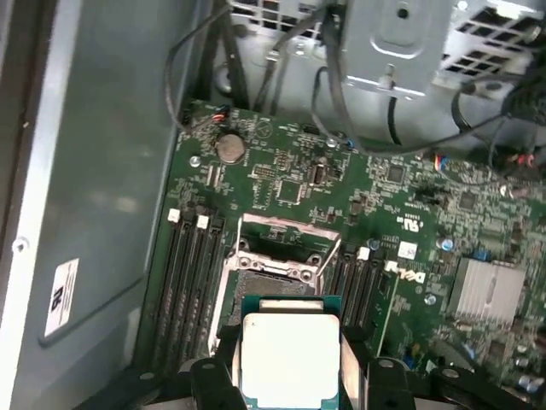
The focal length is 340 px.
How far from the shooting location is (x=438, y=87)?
0.261 m

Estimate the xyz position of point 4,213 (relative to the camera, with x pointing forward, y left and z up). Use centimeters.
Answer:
(10.1, 8.1, -0.1)

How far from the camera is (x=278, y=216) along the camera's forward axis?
253 mm

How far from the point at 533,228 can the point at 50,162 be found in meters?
0.309

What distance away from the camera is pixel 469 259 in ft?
0.811

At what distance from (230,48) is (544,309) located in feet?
1.024

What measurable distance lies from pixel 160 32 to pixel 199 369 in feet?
0.565

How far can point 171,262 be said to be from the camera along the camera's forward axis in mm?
251

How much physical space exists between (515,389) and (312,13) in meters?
0.315

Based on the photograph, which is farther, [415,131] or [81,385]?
[415,131]

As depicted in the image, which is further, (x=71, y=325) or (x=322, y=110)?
(x=322, y=110)

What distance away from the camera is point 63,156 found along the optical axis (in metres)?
0.122

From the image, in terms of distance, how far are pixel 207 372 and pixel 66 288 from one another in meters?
0.085

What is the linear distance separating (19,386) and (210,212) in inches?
5.80

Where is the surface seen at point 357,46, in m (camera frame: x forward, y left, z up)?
(0.164, -0.041, 0.079)

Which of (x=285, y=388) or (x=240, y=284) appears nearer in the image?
(x=285, y=388)

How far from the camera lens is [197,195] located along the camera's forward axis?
0.824 feet

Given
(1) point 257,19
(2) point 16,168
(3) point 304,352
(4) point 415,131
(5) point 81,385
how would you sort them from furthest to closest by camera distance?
1. (4) point 415,131
2. (1) point 257,19
3. (5) point 81,385
4. (3) point 304,352
5. (2) point 16,168

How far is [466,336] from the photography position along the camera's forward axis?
0.851 feet

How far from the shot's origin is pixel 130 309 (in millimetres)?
234

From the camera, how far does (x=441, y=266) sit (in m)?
0.256

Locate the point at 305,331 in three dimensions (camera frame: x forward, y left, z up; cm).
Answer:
(14.3, -1.4, -5.2)

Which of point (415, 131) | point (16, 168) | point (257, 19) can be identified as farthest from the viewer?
point (415, 131)
